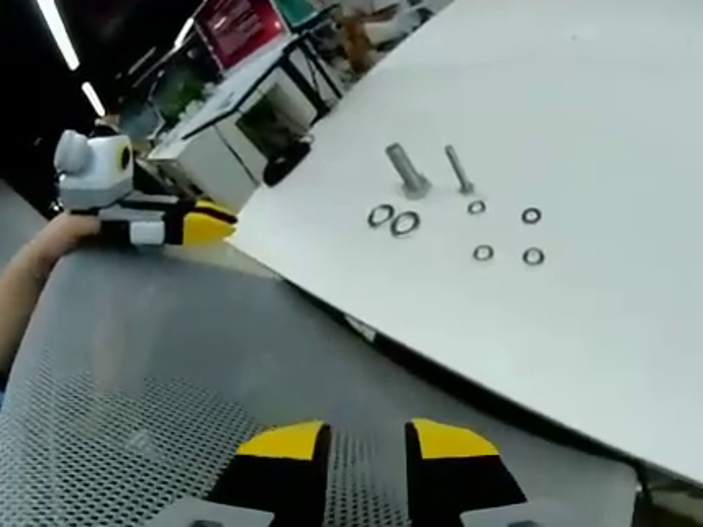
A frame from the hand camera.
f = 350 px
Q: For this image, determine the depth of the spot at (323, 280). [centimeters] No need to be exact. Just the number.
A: 40
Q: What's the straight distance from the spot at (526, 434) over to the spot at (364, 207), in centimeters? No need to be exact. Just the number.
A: 33
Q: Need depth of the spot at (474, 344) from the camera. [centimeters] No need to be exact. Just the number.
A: 26
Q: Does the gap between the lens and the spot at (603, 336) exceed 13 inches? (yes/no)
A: No
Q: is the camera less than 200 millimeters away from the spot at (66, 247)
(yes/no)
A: No
